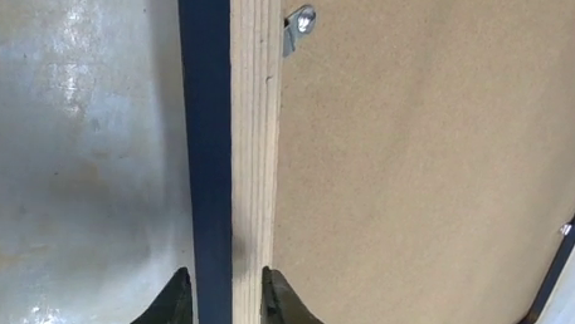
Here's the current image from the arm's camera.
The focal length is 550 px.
(1) hey which is further back, pixel column 456, row 29 or pixel column 539, row 116
Reply in plain English.
Solution: Pixel column 539, row 116 is further.
(2) Pixel column 556, row 240 — depth? Roughly is fine. Reply in plain English.
Solution: It's 17 inches away.
(3) Checking: how far is pixel column 178, row 221 from my camera right now? Roughly is fine. Reply in plain English.
Solution: Somewhere near 6 inches.
(4) How much more distant from the viewpoint is pixel column 351, row 82 than pixel column 219, row 44? Roughly is fine. Reply in plain English.
Solution: 2 inches farther.
(5) please estimate depth for pixel column 300, row 140
Roughly is fine. Reply in plain English.
Solution: I'd estimate 6 inches.
